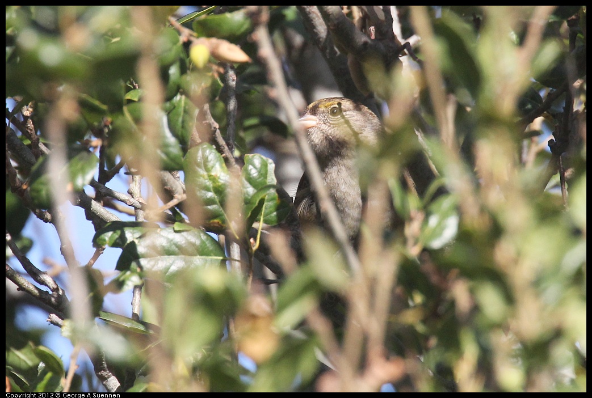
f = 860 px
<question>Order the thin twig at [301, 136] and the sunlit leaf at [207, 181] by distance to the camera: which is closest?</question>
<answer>The thin twig.</answer>
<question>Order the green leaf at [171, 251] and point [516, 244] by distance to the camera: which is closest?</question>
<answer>Point [516, 244].</answer>
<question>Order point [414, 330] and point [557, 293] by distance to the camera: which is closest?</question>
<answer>Point [557, 293].</answer>
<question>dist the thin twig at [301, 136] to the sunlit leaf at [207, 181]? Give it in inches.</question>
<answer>3.7 inches.</answer>
